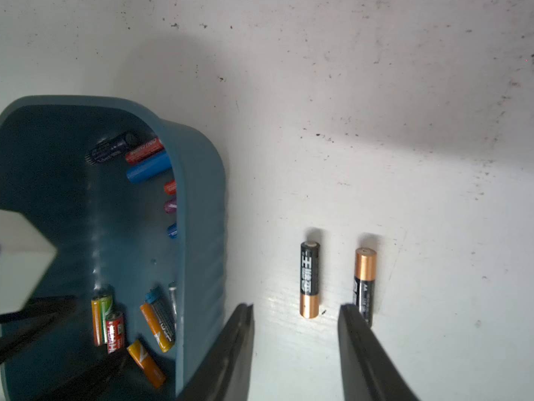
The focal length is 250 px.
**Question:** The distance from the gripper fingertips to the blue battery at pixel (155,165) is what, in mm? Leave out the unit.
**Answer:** 158

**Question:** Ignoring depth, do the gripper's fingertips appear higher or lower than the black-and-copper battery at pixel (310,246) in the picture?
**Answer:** lower

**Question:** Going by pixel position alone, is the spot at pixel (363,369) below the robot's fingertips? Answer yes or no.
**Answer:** yes

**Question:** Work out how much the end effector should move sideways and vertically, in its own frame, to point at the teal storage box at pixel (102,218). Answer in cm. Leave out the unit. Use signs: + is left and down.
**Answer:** 17.3, 4.9

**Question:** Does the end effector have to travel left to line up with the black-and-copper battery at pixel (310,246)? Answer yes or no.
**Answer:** no

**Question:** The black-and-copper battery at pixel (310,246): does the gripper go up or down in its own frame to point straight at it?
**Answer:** down

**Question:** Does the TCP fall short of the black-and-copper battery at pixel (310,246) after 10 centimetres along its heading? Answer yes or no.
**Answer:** no

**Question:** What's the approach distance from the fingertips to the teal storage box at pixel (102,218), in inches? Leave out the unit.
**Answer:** 5.0

